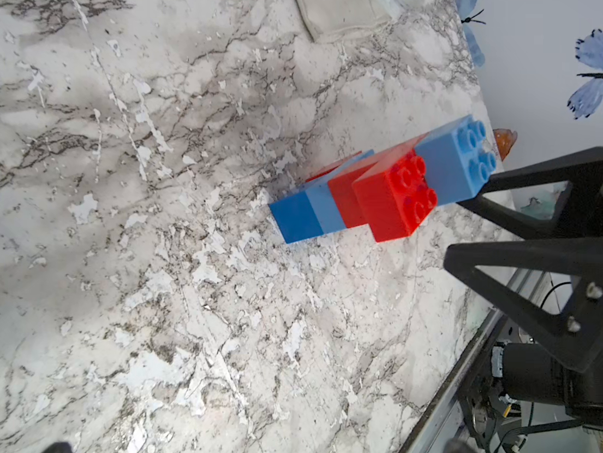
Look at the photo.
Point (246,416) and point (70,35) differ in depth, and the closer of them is point (70,35).
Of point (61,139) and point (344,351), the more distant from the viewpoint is point (344,351).
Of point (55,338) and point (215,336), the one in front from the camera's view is point (55,338).
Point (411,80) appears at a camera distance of 478 millimetres.
